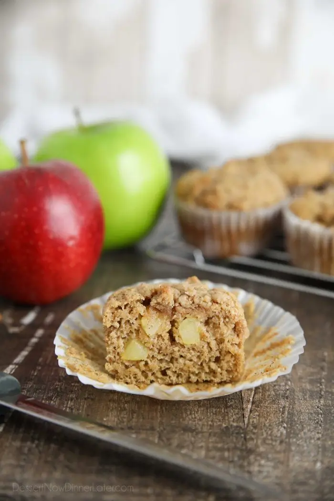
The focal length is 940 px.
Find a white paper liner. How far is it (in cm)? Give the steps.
Pixel: (260, 349)
Edge pixels: (56, 352), (304, 344)
Size in pixels = √((304 − 56)² + (352 − 344)²) = 248 px
Physical size ≈ 11.6 cm
Depth = focal length × physical size ÷ size in pixels = 940 × 11.6 ÷ 248 = 44.0 cm
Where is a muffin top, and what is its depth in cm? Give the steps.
Pixel: (232, 186)
Edge pixels: (175, 190), (283, 184)
Size in pixels = √((283 − 175)² + (190 − 184)²) = 108 px
Physical size ≈ 6.6 cm
Depth = focal length × physical size ÷ size in pixels = 940 × 6.6 ÷ 108 = 57.4 cm
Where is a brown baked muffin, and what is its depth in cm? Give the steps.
Pixel: (174, 334)
Edge pixels: (104, 332), (247, 336)
Size in pixels = √((247 − 104)² + (336 − 332)²) = 143 px
Physical size ≈ 6.5 cm
Depth = focal length × physical size ÷ size in pixels = 940 × 6.5 ÷ 143 = 42.7 cm
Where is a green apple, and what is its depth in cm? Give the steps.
Pixel: (116, 173)
Edge pixels: (78, 126), (154, 223)
Size in pixels = √((154 − 78)² + (223 − 126)²) = 123 px
Physical size ≈ 7.4 cm
Depth = focal length × physical size ÷ size in pixels = 940 × 7.4 ÷ 123 = 56.6 cm
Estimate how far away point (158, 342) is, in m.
0.429
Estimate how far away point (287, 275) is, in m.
0.556
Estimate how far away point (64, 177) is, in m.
0.507
